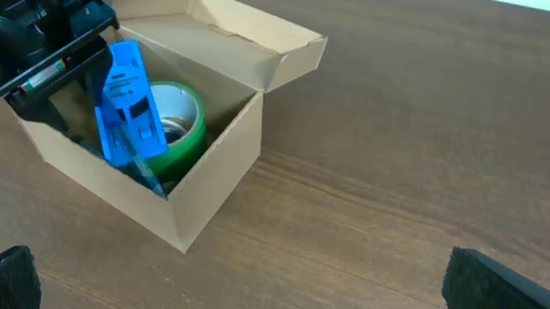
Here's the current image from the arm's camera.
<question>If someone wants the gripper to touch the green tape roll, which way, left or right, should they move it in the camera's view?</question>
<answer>Left</answer>
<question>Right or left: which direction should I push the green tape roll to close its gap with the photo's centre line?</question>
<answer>Right</answer>
